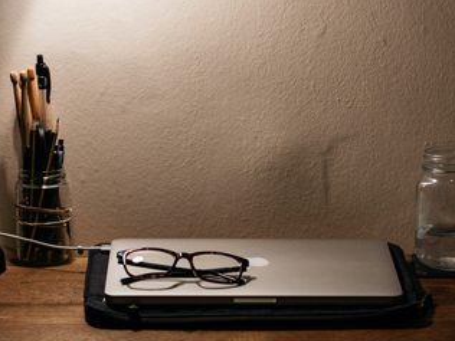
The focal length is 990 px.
A string stretched from the eyeglasses at pixel [169, 268] to the laptop at pixel [265, 274] would measure 0.103 m.
The range from the camera to the laptop is 1.051 m.
The distance from the camera to the eyeglasses is 1.060 m.
As the crow flies, pixel [449, 25] to the pencil holder at pixel [43, 217] is 0.529 m.
The estimated depth of the pencil holder from the camera is 1.152 m.
In this image, the depth of pixel [399, 179] is roughly 1.191 m.
